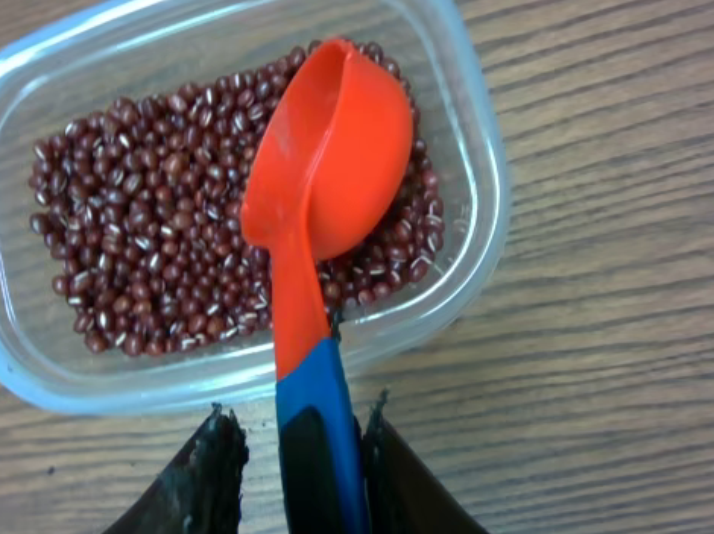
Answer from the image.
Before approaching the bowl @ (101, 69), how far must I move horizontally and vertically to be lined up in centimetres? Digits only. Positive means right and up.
-6.8, +6.2

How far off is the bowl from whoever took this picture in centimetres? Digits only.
16.1

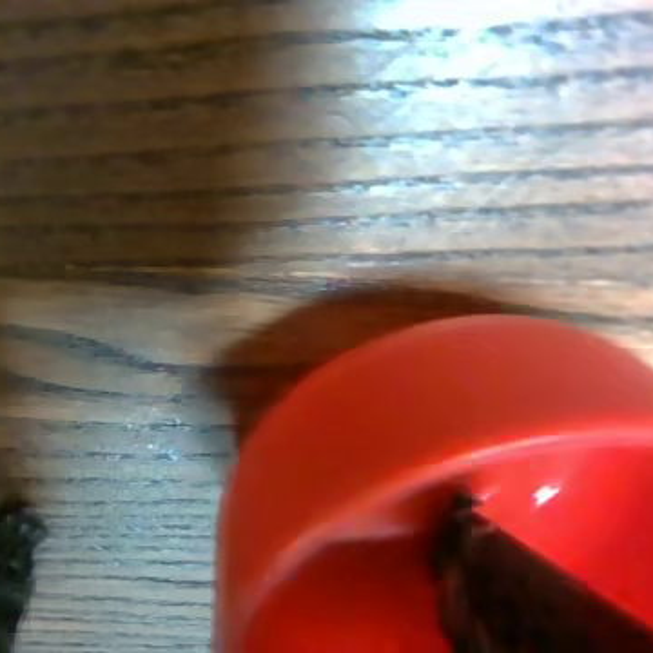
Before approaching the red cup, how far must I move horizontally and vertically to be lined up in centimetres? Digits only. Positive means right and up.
+2.9, +3.6

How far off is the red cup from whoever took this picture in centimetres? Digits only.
6.4

